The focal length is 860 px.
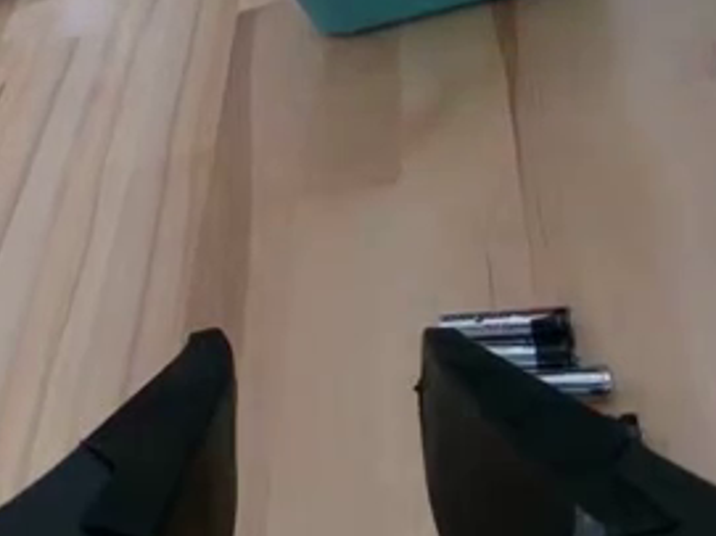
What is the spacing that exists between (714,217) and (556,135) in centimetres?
6.8

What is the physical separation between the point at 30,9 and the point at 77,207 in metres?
0.223

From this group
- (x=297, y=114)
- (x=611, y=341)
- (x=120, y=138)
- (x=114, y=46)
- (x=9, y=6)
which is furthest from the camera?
(x=9, y=6)

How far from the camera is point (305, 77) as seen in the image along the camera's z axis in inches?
16.46

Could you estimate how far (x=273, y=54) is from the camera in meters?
0.438

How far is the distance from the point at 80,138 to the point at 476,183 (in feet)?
0.740

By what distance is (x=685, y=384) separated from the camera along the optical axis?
0.275 meters

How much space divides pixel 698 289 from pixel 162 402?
0.245 m

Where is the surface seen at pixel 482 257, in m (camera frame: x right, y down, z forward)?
(0.044, -0.004, 0.324)

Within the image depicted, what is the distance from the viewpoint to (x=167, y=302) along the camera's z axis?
36.0 centimetres

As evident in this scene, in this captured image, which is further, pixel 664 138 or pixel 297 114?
pixel 297 114

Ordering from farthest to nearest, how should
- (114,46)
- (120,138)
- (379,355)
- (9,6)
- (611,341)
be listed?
(9,6) → (114,46) → (120,138) → (379,355) → (611,341)

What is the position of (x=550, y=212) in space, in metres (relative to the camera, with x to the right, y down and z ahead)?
(0.069, -0.021, 0.327)

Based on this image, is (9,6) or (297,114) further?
(9,6)

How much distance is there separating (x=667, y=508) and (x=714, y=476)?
0.210m

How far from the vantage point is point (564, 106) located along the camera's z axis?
0.355 meters

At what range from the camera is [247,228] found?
37.1 centimetres

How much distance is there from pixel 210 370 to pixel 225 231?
0.287m

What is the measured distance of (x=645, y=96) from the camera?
1.131 feet

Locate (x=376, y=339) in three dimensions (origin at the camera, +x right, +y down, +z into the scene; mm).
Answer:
(6, 26, 318)

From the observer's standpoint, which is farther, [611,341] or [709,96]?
[709,96]

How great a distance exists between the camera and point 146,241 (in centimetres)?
38.6

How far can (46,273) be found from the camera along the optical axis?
39.5 centimetres
